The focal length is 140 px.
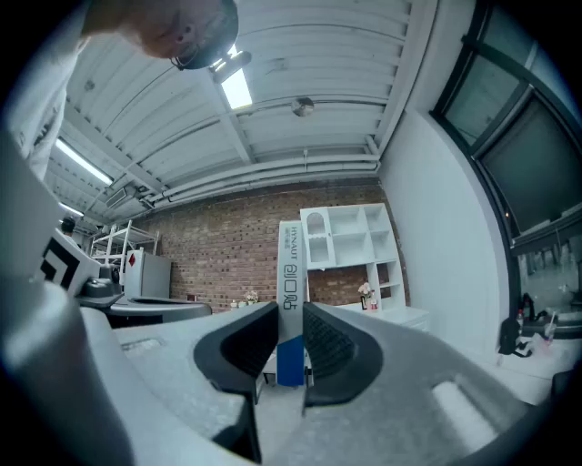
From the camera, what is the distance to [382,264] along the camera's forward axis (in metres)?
1.461

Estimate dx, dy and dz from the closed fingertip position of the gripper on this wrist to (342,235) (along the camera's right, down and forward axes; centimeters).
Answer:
(54.1, -0.9, 129.1)

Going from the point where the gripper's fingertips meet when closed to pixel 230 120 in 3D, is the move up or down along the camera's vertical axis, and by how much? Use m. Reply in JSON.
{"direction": "up", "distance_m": 1.238}

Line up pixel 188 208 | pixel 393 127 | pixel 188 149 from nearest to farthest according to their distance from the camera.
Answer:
pixel 393 127, pixel 188 149, pixel 188 208

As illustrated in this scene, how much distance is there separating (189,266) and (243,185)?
1466 millimetres

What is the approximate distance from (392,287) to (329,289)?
0.735 meters

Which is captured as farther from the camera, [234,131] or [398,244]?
[398,244]

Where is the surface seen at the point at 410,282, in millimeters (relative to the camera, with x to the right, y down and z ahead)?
(1478, 642, 1327)

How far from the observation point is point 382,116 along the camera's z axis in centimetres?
127.7

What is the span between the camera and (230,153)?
5.802 ft

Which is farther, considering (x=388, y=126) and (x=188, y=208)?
(x=188, y=208)

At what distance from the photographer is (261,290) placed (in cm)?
156.1

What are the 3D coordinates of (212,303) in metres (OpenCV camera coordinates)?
(-1.056, 0.960, 1.536)

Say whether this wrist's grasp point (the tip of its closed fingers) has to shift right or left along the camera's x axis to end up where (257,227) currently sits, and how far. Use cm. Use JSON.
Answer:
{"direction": "left", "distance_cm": 46.3}

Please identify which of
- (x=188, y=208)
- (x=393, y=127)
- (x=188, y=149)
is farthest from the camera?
(x=188, y=208)

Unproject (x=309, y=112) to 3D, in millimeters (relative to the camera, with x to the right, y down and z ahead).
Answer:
(158, -1068, 995)

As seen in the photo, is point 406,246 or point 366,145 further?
point 366,145

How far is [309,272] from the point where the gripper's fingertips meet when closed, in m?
1.562

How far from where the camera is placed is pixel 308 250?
1.352 m

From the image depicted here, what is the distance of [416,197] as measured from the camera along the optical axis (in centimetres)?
118.4

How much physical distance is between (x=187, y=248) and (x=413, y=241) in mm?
3129

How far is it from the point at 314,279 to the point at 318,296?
200 mm

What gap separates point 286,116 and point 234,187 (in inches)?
47.63

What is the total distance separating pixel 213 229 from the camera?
189.6cm

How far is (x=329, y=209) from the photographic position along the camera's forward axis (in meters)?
1.507

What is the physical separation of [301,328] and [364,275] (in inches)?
67.51

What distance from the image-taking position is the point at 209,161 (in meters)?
1.825
